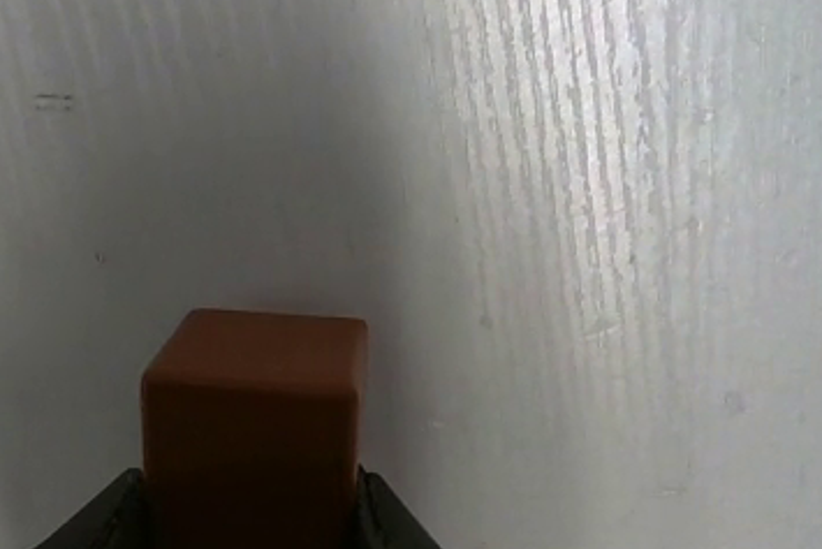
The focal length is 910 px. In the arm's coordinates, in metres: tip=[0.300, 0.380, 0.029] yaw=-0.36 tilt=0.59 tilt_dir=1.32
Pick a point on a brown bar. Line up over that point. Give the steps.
Brown bar: at (253, 536)
Spot straight below the gripper: (253, 489)
Gap right in the image ≈ 0.002 m
Gap up in the image ≈ 0.003 m
Image right, in the arm's axes = (cos(yaw), sin(yaw)) = (cos(-0.36), sin(-0.36)) = (0.936, -0.352)
Image up, in the arm's axes = (-sin(yaw), cos(yaw)) = (0.352, 0.936)
Move = gap right × image right + gap up × image up = 0.002 × (0.936, -0.352) + 0.003 × (0.352, 0.936) = (0.003, 0.002) m
Goal = tip + move = (0.300, 0.380) + (0.003, 0.002) = (0.303, 0.382) m
Length of the move = √(0.003² + 0.002²) = 0.004 m
Lined up already (within 0.02 m)? 0.004 < 0.02, so yes
